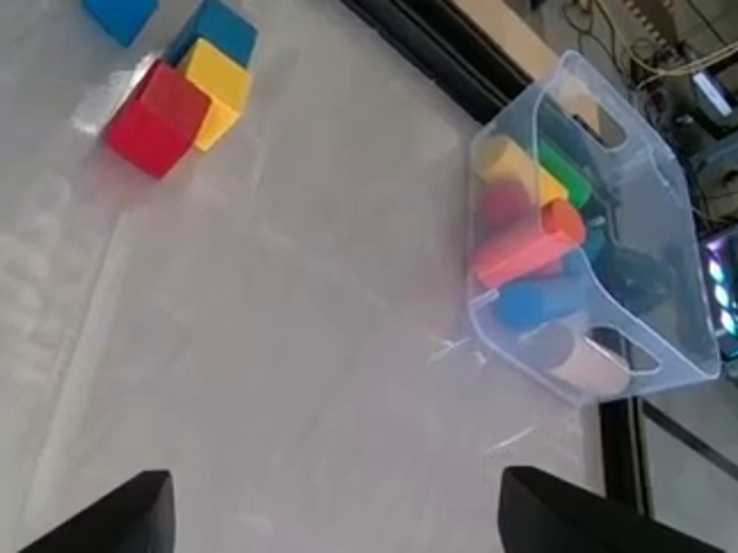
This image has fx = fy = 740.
left or right to line up w/ the yellow block @ (209, 67)? -> Left.
To aim straight at the red block @ (151, 131), how far up or down in the end effector's frame should the gripper travel? Roughly is fine. -> Up by 2 inches.
does the gripper need to shift right to line up with the red block @ (151, 131)
(Y/N) -> N.
In gripper-forward terms, how far away is the red block @ (151, 131) from the tips? Roughly is fine. -> Around 9 inches.
In the gripper's frame, what's the up/down move from the current aim to the yellow block @ (209, 67)? Roughly is fine. -> Up by 3 inches.
If the gripper moves 4 inches in the direction it points, is it still short of the yellow block @ (209, 67), or not? (Y/N) -> Y.
